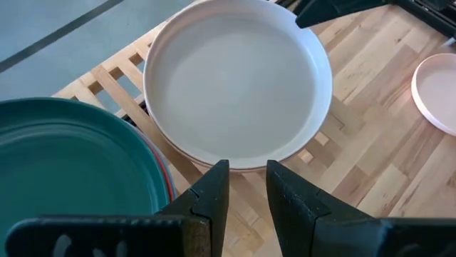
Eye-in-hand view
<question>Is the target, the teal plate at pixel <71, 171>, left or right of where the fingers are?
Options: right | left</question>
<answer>left</answer>
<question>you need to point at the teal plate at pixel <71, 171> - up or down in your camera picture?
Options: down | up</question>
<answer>down</answer>
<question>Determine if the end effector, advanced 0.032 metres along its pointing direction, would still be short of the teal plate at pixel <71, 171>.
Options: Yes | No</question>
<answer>Yes</answer>
